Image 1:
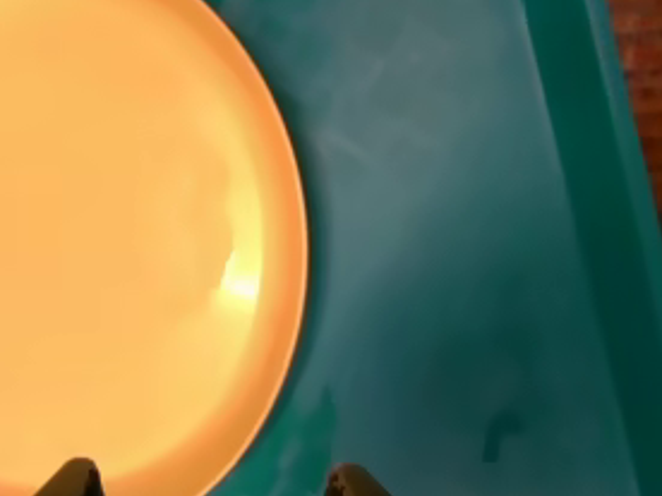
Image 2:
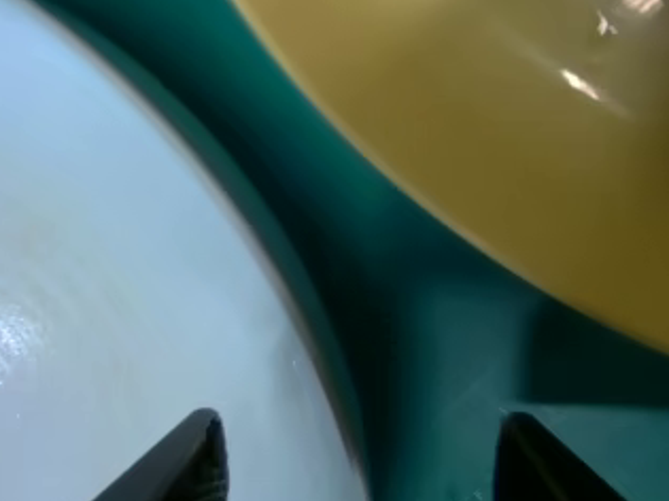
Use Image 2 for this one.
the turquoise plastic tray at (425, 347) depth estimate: 106 millimetres.
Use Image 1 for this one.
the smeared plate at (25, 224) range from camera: 231 millimetres.
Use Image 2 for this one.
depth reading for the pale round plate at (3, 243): 126 millimetres.
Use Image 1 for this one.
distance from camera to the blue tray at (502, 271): 217 millimetres.
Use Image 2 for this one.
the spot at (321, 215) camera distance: 103 millimetres.
